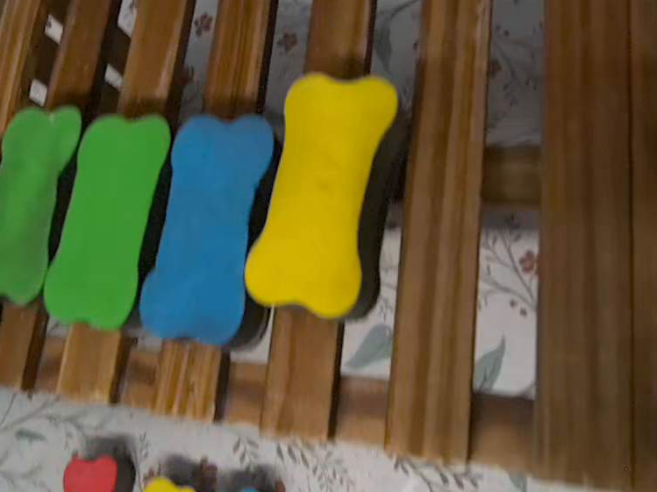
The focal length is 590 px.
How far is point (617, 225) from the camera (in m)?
0.167
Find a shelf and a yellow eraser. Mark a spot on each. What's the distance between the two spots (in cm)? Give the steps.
Shelf: at (595, 174), depth ≈ 17.3 cm
Yellow eraser: at (323, 196), depth ≈ 17.9 cm
Gap across the image ≈ 8.0 cm
Depth gap = 17.9 - 17.3 = 0.6 cm
Total distance = sqrt(gap across the image^2 + depth gap^2) = sqrt(8.0^2 + 0.6^2) = 8.0 cm
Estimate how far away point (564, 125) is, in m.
0.179
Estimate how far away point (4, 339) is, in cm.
23.3
